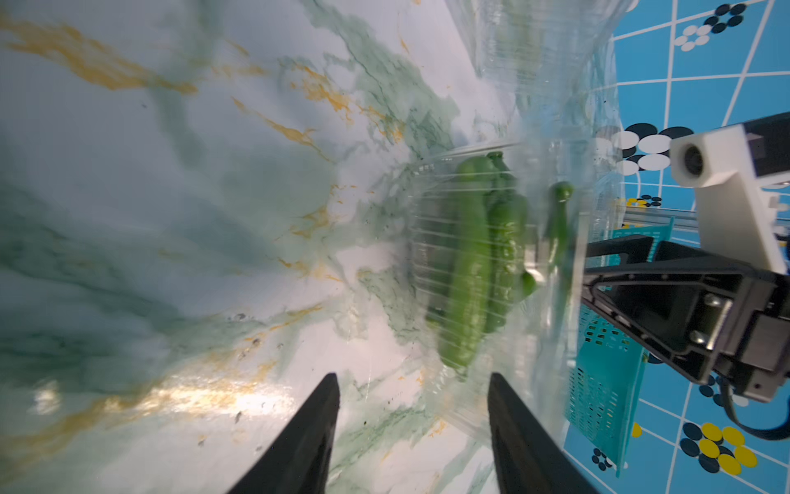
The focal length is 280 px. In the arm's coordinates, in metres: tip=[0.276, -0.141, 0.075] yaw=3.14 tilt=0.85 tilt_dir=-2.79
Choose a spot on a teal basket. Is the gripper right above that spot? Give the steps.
Teal basket: at (610, 361)
Spot straight below the gripper: (316, 323)
Error right in the image ≈ 0.334 m
Error up in the image ≈ -0.150 m
Image right, in the arm's axes = (cos(yaw), sin(yaw)) = (cos(3.14), sin(3.14)) = (-1.000, 0.002)
Image up, in the arm's axes = (-sin(yaw), cos(yaw)) = (-0.002, -1.000)
Move = error right × image right + error up × image up = 0.334 × (-1.000, 0.002) + (-0.150) × (-0.002, -1.000) = (-0.334, 0.151) m
Goal = tip + move = (0.276, -0.141) + (-0.334, 0.151) = (-0.058, 0.010) m
Distance to move = √((-0.334)² + 0.151²) = 0.367 m
Lined up (within 0.02 m)? 0.367 ≥ 0.02, so no
